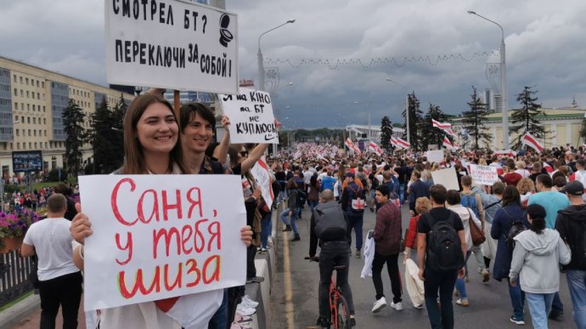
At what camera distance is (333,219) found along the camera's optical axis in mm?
6926

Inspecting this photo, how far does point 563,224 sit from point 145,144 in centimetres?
539

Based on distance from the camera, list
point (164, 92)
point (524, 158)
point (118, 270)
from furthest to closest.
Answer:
1. point (524, 158)
2. point (164, 92)
3. point (118, 270)

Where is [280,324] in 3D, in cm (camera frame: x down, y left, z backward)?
(228, 18, -744)

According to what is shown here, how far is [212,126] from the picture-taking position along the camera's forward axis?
3469 mm

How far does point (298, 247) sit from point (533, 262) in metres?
7.93

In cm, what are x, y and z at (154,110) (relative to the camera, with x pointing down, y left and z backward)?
(-28, 72, -271)

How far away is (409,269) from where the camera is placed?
7621mm

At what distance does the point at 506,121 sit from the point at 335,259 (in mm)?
22005

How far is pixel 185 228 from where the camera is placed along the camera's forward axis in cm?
270

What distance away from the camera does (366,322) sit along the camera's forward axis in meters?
7.38

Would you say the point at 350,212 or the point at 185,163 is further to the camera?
the point at 350,212

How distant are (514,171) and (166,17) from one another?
12.3m

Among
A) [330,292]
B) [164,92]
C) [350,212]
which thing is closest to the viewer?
[164,92]

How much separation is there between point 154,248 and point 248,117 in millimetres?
3972

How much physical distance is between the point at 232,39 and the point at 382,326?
16.0 ft

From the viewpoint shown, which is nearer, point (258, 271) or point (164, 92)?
point (164, 92)

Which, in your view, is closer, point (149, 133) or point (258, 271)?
point (149, 133)

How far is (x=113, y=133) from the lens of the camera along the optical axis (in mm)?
77938

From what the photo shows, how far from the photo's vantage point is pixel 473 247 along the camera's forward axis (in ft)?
29.6

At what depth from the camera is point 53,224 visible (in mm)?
5648

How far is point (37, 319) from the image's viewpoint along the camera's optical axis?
25.1 ft

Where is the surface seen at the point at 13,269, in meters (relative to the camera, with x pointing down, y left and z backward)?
(1.76, 4.68, -8.70)
